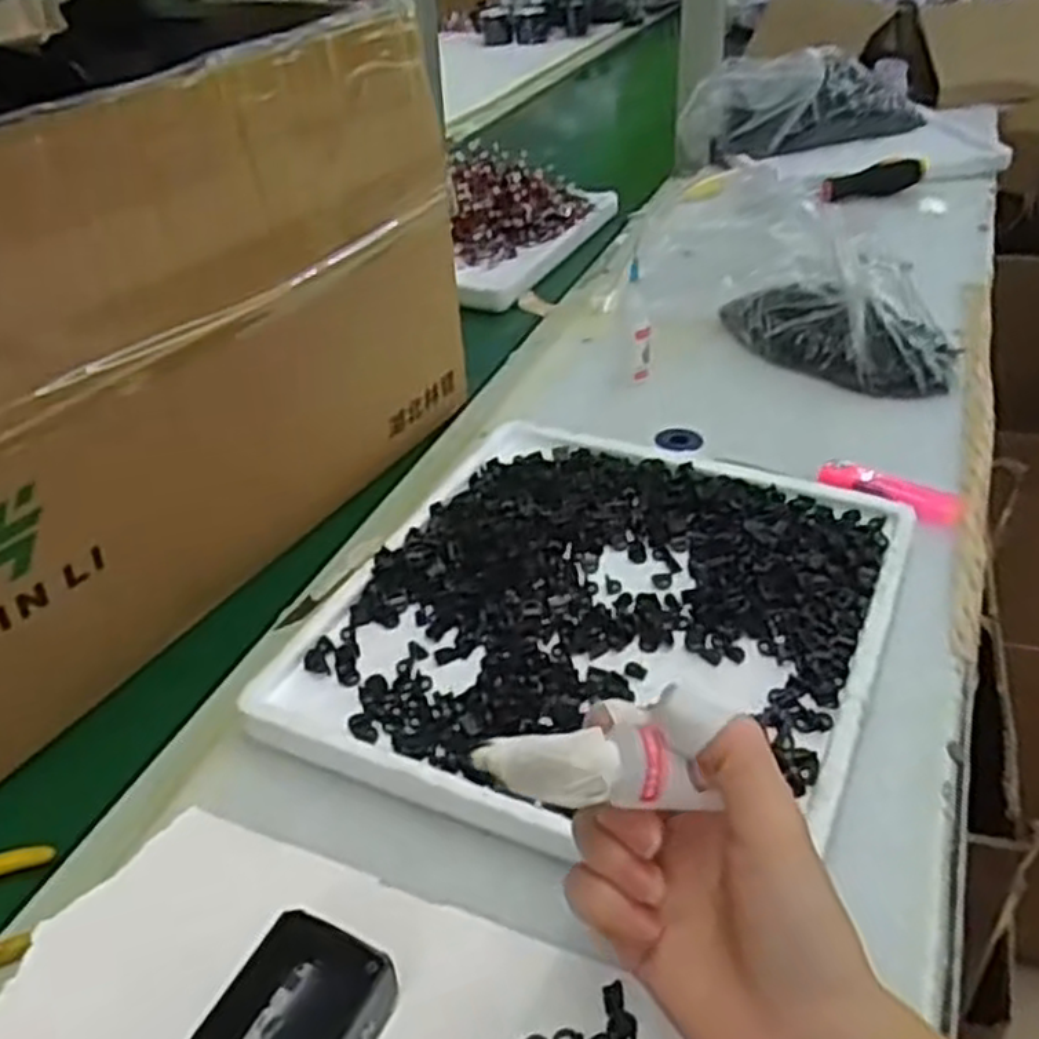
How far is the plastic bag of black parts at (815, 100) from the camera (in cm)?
112.1
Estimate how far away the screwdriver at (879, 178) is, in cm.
103.7
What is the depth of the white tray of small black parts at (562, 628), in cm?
50.0
